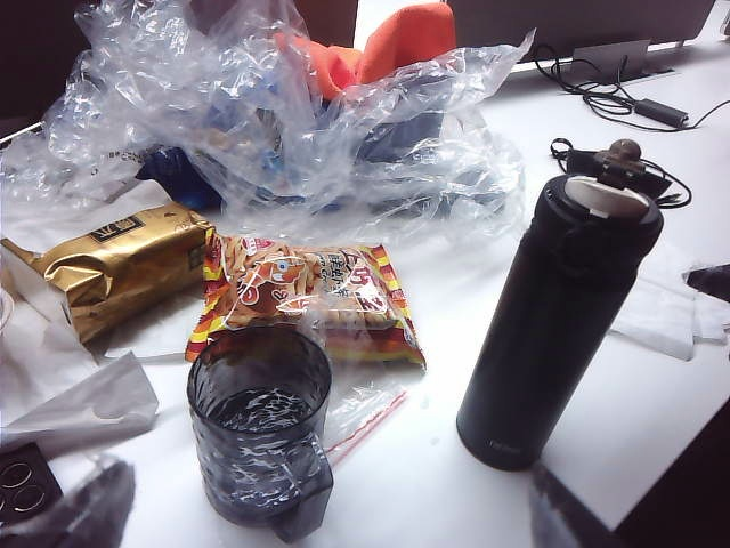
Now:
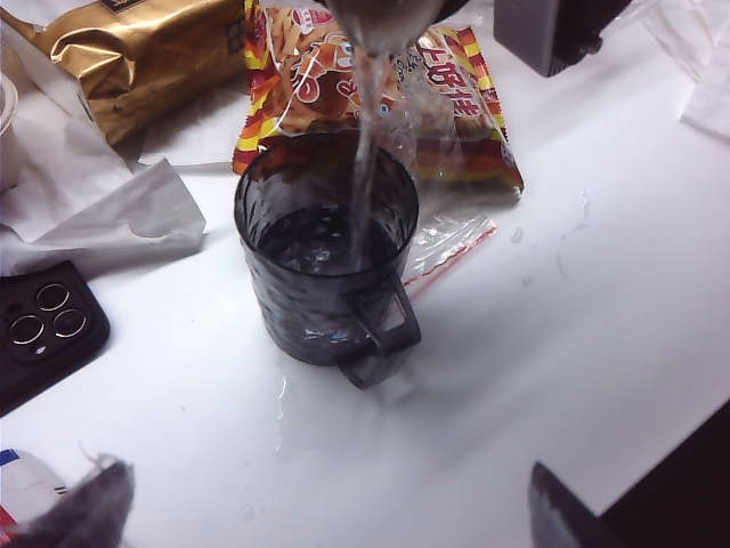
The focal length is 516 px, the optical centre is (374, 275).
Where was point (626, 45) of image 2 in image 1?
[502, 253]
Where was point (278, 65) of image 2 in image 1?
[229, 277]
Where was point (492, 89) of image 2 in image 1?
[399, 289]
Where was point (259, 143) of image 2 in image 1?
[208, 336]
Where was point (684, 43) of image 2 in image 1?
hidden
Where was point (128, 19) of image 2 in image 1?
[111, 247]
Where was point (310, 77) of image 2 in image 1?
[252, 286]
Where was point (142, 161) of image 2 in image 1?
[107, 355]
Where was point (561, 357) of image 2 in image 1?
[465, 506]
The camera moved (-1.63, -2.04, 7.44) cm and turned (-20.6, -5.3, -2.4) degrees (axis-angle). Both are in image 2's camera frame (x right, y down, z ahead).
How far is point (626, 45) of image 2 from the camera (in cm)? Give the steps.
Match in image 1: (502, 253)
Lens distortion: small
With the camera's turn undone = (502, 253) rotated by (20.6, 5.3, 2.4) degrees = (573, 59)
Shift in x = 573 - 626 = -53 px
Pixels from centre = 573 - 374 = 199 px
Depth = (focal length × move right - pixels from centre × move ahead) / shift = (516 × (-1.63) - 199 × 7.44) / (-53) = (-841.08 - 1480.56) / (-53) = -2321.64 / (-53) = 43.8 cm
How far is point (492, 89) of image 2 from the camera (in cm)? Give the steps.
Match in image 1: (399, 289)
Lens distortion: small
With the camera's turn undone = (399, 289) rotated by (20.6, 5.3, 2.4) degrees = (454, 98)
Shift in x = 454 - 492 = -38 px
Pixels from centre = 454 - 374 = 80 px
Depth = (focal length × move right - pixels from centre × move ahead) / shift = (516 × (-1.63) - 80 × 7.44) / (-38) = (-841.08 - 595.2) / (-38) = -1436.28 / (-38) = 37.8 cm
